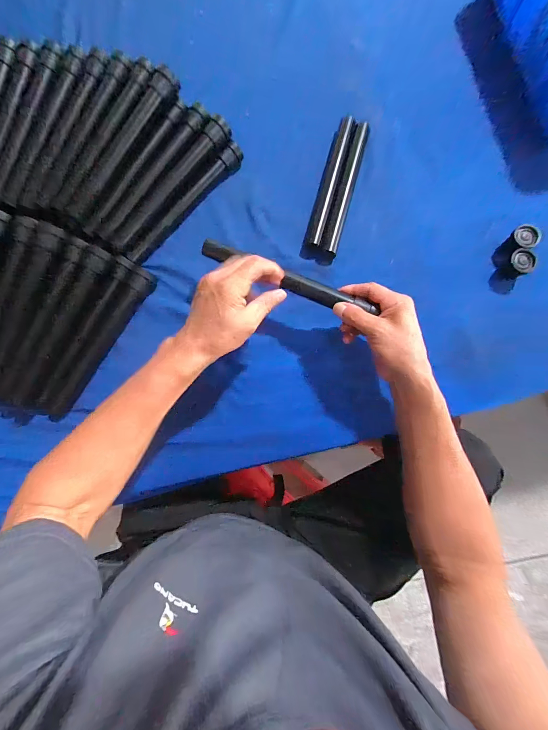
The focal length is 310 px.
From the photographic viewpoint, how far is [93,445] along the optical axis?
31.4 cm

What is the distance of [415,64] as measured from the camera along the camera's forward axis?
51.5cm

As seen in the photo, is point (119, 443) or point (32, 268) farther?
point (32, 268)

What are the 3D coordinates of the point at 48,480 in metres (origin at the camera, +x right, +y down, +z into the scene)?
(-0.217, 0.111, 0.300)

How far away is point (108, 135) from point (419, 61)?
50.9 centimetres

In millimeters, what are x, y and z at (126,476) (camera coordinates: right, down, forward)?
(-166, 125, 352)

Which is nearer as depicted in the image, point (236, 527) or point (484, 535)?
point (484, 535)

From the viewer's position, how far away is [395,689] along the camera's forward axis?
214mm

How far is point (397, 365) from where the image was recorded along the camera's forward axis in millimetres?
355

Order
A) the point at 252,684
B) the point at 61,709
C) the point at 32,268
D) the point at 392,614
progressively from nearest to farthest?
1. the point at 61,709
2. the point at 252,684
3. the point at 32,268
4. the point at 392,614

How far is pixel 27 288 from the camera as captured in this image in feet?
1.451

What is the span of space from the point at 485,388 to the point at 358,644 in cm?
40.9

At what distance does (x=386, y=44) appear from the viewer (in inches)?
20.63

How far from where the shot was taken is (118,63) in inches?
17.27

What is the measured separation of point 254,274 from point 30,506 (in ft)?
1.007

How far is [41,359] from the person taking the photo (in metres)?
0.459

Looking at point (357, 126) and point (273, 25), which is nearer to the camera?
point (357, 126)

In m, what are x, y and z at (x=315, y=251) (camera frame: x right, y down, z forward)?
(0.063, -0.172, 0.473)

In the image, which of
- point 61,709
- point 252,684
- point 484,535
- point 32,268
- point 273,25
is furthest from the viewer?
point 273,25

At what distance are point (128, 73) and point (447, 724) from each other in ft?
2.467

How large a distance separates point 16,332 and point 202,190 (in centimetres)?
34.8

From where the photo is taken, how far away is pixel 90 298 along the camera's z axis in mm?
456

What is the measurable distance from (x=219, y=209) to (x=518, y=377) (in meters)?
0.501
